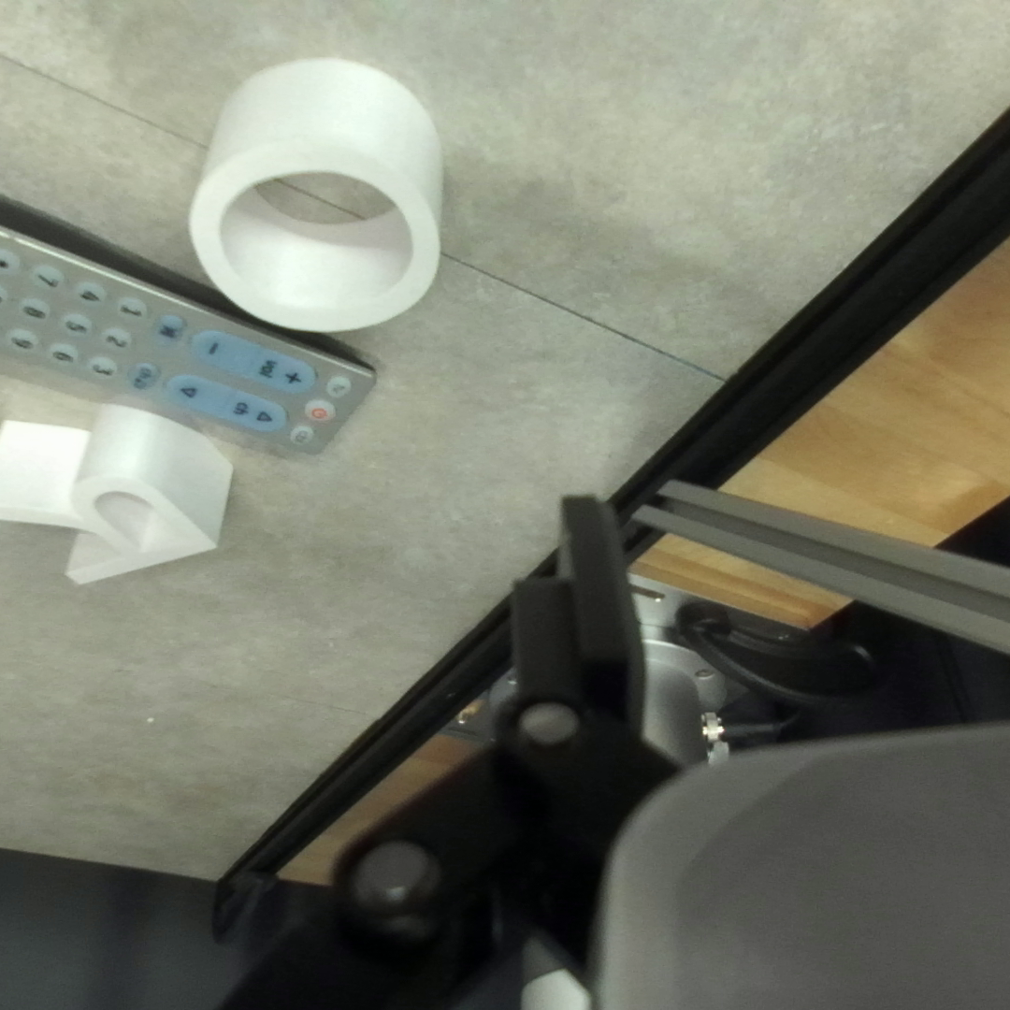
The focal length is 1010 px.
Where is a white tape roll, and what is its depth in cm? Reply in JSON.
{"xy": [323, 117], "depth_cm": 25.3}
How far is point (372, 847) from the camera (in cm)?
10.1
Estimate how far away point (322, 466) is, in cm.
40.3
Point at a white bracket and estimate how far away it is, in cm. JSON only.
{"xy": [130, 478], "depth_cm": 34.5}
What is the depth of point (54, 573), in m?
0.456
